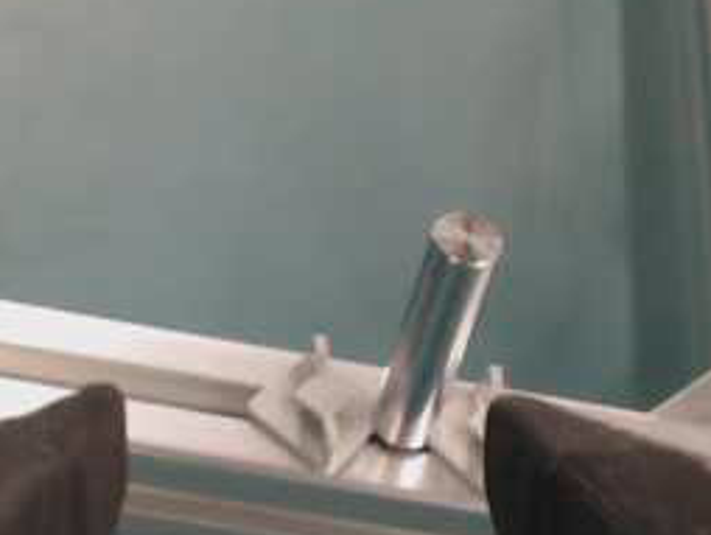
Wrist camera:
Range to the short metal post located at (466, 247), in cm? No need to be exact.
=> 29 cm
